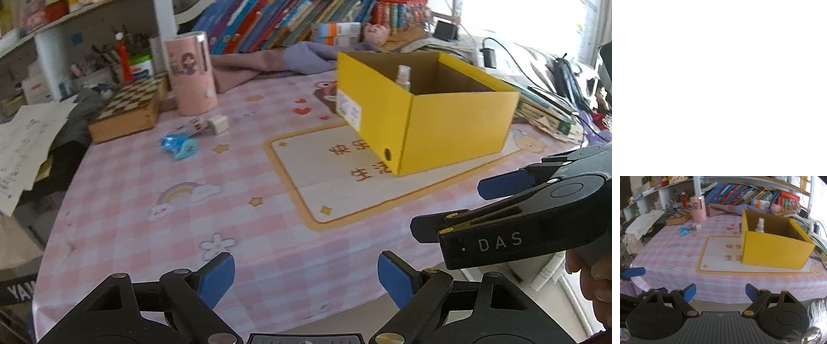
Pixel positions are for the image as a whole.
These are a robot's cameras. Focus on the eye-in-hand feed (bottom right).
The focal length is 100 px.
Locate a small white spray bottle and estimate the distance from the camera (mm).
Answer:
[760, 226], 293 mm

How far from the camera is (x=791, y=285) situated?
0.816ft

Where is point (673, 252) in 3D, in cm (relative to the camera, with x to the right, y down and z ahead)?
(-19.0, -3.9, 36.4)

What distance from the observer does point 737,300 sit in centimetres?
32.9

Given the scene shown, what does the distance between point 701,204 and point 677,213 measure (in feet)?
0.861

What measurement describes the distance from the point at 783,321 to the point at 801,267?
1.139 ft

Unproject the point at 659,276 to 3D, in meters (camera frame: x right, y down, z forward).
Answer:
(-0.227, 0.053, 0.311)

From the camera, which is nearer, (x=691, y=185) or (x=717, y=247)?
(x=717, y=247)

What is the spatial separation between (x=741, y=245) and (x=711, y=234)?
0.509ft

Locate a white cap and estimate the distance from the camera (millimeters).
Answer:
[698,227], 471 millimeters

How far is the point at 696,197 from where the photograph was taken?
442 mm

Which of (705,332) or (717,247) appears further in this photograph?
(717,247)

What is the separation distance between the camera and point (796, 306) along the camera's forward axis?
5.2cm

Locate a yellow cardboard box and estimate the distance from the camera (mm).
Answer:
[775,252], 248 mm

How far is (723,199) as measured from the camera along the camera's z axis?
680 mm

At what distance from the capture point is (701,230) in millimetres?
479

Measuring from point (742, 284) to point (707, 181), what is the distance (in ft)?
3.256

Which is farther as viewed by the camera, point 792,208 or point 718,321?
point 792,208

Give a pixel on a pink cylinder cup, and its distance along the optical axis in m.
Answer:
[698, 209], 0.496 m

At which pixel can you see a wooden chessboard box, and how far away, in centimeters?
(679,216), 54.2 centimeters

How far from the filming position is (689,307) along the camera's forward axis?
62mm

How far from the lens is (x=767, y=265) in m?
0.291
